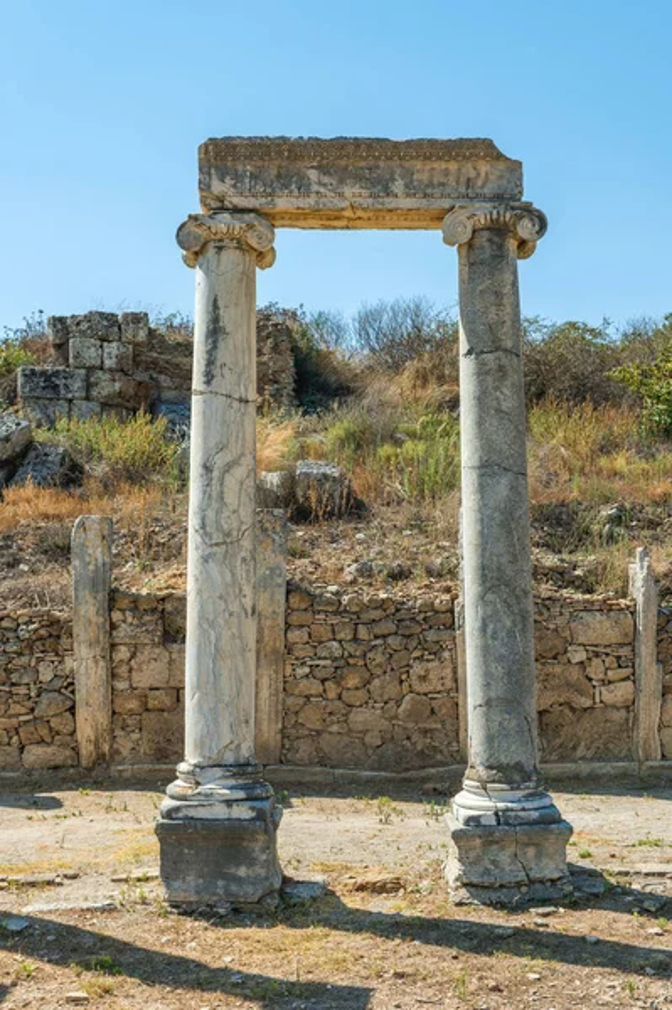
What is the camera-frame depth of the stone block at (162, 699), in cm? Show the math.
Edge pixels: (146, 699), (178, 699)
Physical size parallel to the image plane ~ 33.4 cm
Apparent size = 178 - 146 = 32 px
Focal length ~ 1060 px
Distance from the camera = focal length * physical size / apparent size = 1060 * 33.4 / 32 = 1106.4 cm
